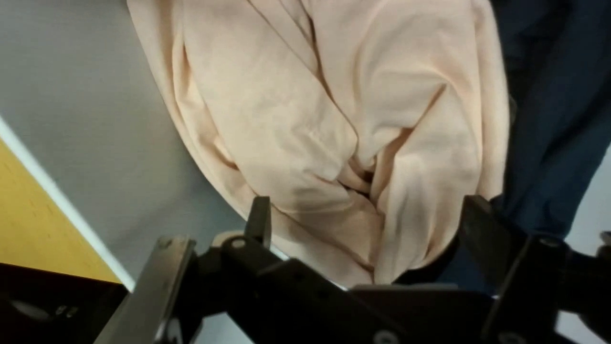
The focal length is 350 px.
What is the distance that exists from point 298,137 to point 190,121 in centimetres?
6.5

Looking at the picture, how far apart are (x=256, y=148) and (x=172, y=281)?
0.336 feet

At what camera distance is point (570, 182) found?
7.15 inches

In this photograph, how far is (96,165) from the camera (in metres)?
0.159

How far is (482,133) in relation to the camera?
0.172m

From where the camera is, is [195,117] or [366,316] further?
[195,117]

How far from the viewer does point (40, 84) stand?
5.48 inches

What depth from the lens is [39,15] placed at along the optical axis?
0.141 metres

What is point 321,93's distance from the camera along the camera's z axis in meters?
0.176

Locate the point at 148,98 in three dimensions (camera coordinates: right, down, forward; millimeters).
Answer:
(-86, -41, 194)

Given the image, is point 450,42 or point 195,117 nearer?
point 450,42

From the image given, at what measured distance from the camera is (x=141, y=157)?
0.185m

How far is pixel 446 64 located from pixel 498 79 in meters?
0.025

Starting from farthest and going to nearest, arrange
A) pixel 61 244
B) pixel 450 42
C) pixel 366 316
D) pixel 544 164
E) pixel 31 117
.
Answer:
1. pixel 61 244
2. pixel 544 164
3. pixel 450 42
4. pixel 31 117
5. pixel 366 316

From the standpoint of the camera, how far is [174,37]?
0.185 meters

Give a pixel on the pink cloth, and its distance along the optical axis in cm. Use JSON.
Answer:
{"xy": [296, 120], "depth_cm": 17.6}

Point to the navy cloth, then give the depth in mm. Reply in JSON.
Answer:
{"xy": [553, 143], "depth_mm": 178}

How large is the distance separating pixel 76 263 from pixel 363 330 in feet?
1.899

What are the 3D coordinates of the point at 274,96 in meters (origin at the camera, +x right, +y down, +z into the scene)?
(-0.015, -0.038, 0.174)
